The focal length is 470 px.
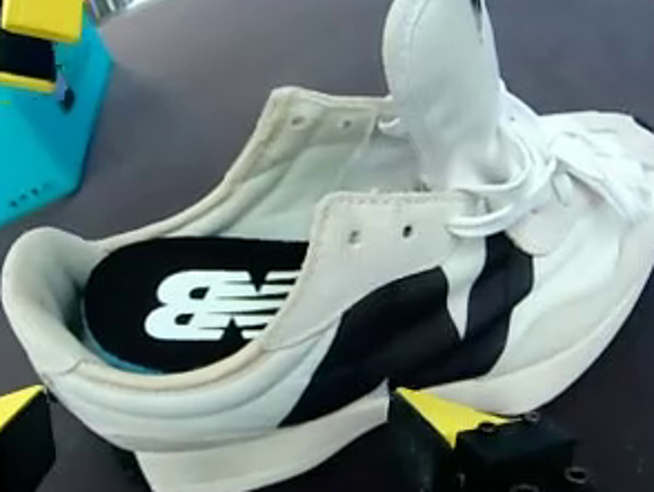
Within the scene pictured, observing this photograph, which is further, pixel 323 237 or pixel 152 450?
pixel 152 450

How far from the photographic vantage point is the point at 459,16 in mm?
89

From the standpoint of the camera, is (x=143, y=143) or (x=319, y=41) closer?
(x=143, y=143)

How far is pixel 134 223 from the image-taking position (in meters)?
0.324

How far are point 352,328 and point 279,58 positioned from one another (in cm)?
39.3

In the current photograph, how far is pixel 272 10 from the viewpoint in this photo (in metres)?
0.572

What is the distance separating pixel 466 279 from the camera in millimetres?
135

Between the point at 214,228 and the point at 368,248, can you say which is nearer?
the point at 368,248

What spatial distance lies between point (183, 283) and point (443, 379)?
0.312 feet

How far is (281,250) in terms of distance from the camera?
0.575ft

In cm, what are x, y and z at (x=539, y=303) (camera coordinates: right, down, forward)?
(7.4, 2.0, 14.9)

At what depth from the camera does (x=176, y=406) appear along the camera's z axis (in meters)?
0.127

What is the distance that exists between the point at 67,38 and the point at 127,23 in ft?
2.706

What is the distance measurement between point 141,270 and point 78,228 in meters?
0.227

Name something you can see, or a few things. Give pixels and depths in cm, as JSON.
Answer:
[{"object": "shoe", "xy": [403, 252], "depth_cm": 12.0}]

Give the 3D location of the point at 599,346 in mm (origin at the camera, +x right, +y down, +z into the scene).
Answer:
(113, 41, 166)

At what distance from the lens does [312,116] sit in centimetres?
15.3

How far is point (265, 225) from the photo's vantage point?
0.175m
